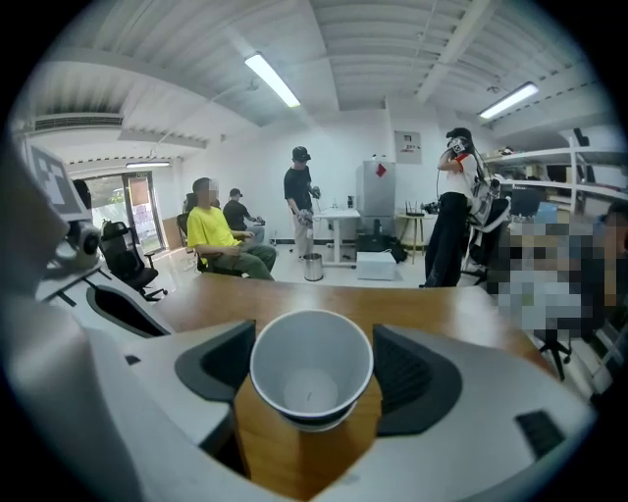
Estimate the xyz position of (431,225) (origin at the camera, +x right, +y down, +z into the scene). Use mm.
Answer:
(2039, -399, 2141)

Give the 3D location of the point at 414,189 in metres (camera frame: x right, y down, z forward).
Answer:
(1.721, -1.007, 2.122)

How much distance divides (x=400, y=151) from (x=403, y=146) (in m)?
0.107

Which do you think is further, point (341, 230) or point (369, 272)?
point (341, 230)

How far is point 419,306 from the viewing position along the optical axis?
0.289 meters

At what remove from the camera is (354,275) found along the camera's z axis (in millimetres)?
1859

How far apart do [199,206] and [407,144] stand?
3.044m

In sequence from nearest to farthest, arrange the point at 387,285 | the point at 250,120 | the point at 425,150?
the point at 387,285
the point at 425,150
the point at 250,120

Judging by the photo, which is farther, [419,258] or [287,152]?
[287,152]

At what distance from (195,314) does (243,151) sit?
145.28 inches

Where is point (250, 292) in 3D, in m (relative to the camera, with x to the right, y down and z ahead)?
(-0.178, 0.125, 0.397)

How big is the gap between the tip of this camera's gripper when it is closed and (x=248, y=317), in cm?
26.3

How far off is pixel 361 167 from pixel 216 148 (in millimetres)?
3575

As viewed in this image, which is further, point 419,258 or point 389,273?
point 419,258

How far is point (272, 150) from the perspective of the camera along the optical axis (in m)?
2.685

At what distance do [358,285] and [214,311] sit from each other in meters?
1.556

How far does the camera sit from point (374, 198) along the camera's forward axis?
2029 mm

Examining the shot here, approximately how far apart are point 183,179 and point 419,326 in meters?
5.839

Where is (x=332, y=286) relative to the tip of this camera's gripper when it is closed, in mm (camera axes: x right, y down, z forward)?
(61, 52, 297)

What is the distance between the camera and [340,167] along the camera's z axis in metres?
2.508

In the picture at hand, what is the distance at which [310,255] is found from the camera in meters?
1.903

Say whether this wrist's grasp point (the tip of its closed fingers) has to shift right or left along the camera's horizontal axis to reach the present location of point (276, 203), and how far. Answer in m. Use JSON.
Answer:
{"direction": "left", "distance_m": 0.775}

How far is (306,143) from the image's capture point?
250.3cm

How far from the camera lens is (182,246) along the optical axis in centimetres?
382.8

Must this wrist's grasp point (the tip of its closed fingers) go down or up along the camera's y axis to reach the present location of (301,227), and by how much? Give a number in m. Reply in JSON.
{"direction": "up", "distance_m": 0.357}

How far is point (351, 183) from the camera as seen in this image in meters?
2.565

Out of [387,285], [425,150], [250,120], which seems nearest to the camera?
[387,285]
